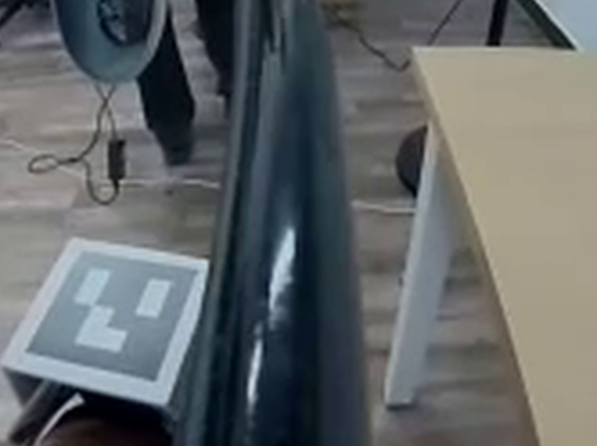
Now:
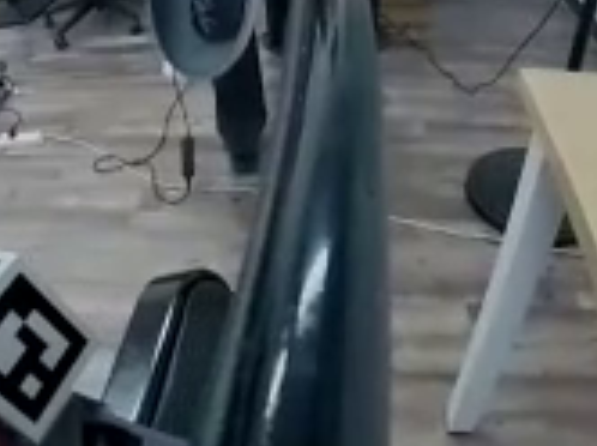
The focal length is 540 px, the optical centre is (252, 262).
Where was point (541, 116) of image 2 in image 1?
[430, 95]
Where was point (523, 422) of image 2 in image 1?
[459, 392]
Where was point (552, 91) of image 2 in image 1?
[442, 70]
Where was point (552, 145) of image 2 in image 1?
[440, 124]
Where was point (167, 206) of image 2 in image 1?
[100, 204]
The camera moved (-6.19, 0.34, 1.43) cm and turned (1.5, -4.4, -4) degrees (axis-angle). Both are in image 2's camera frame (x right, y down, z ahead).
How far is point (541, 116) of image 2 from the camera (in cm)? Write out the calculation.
Match in image 1: (430, 95)
Lens distortion: too large to triangulate
Depth ≈ 52.0 cm
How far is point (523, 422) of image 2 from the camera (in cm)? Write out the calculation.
Match in image 1: (459, 392)
Lens distortion: too large to triangulate
Depth ≈ 108.0 cm
